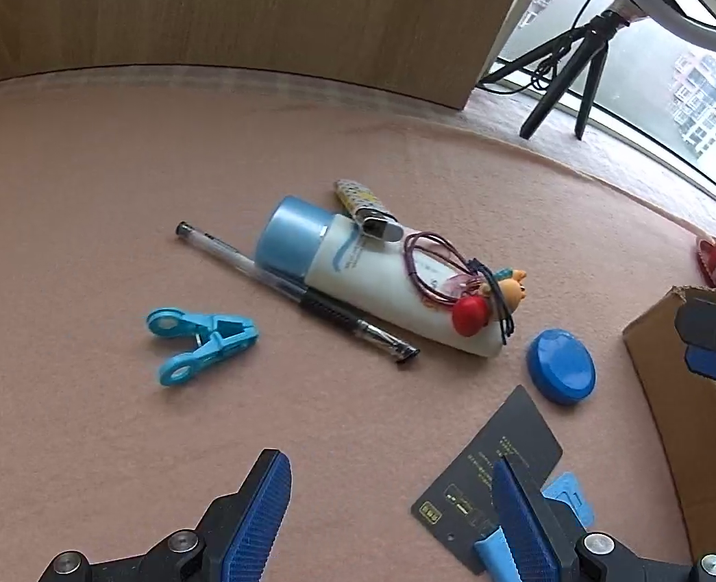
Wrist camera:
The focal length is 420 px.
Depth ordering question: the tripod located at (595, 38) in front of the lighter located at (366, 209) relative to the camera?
Nope.
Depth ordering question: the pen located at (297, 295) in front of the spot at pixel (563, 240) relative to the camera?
Yep.
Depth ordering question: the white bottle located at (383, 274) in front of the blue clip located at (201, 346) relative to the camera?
Nope.
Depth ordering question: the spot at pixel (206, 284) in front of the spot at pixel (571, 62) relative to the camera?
Yep.
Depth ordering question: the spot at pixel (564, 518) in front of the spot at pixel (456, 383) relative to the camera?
Yep.
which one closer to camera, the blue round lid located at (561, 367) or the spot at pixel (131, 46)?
The blue round lid located at (561, 367).
